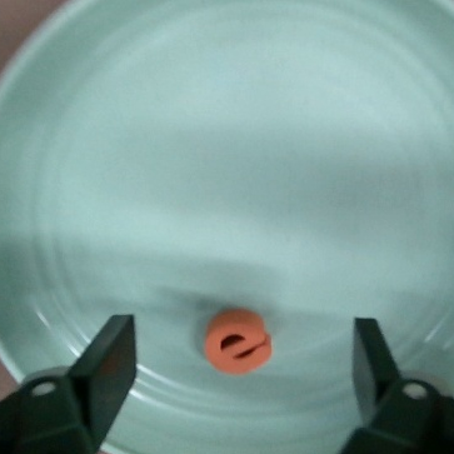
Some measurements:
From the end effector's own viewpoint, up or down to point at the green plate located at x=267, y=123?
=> Up
